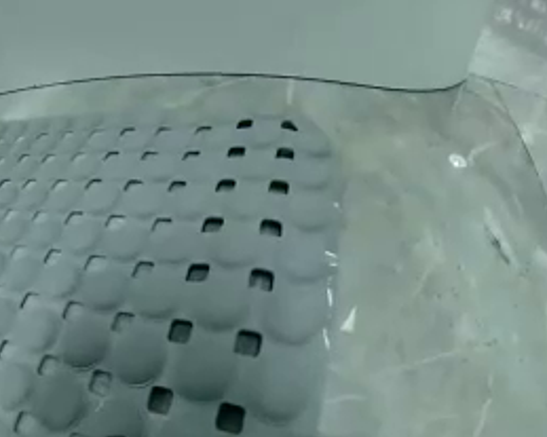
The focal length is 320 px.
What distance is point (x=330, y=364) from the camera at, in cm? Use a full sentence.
The depth of point (x=330, y=364) is 11.8 centimetres.
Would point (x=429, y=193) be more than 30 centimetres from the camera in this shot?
No.
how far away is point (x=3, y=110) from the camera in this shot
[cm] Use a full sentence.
Point (x=3, y=110) sits 27.4 centimetres from the camera.
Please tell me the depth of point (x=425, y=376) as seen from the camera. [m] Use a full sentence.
In camera coordinates, point (x=425, y=376) has a depth of 0.113 metres.
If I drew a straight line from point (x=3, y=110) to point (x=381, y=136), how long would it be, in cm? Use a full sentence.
The distance from point (x=3, y=110) to point (x=381, y=136) is 37.1 centimetres.
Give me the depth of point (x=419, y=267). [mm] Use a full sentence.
The depth of point (x=419, y=267) is 144 millimetres.
